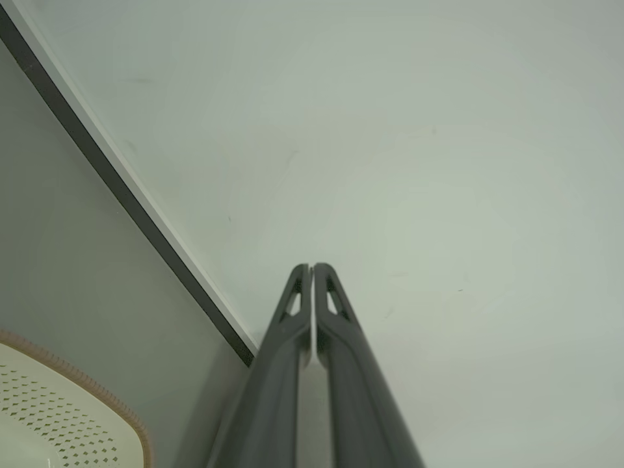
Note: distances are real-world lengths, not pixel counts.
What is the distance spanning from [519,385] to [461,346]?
0.799 ft

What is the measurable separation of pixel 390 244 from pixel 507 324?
36.7 centimetres

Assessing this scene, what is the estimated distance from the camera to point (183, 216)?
66.3cm

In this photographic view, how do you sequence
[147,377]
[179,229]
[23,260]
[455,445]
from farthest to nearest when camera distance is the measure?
1. [455,445]
2. [179,229]
3. [147,377]
4. [23,260]

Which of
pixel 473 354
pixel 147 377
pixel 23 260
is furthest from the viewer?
pixel 473 354

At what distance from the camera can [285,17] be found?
1.545 ft

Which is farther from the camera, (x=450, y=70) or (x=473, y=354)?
(x=473, y=354)

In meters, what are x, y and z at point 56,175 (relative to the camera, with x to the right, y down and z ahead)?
(-0.454, -0.105, 0.542)

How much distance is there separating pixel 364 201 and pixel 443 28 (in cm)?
29.2

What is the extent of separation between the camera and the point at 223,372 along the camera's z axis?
0.801 meters

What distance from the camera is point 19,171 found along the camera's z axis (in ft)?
1.582

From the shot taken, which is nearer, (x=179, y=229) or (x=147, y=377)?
(x=147, y=377)

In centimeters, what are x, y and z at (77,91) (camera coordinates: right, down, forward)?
(-41.2, -25.0, 54.2)

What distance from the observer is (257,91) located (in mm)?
526

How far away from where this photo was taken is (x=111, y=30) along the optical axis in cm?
49.2

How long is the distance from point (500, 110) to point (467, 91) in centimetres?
6.5

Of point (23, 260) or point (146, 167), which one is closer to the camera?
point (23, 260)

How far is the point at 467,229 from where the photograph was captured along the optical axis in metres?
0.626

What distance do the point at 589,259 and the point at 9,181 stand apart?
105.4 centimetres

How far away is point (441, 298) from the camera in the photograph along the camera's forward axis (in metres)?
0.718

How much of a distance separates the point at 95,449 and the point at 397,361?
688 millimetres

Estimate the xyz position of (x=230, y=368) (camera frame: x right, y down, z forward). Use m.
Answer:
(-0.220, 0.362, 0.831)

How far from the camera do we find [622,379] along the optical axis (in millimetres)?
807
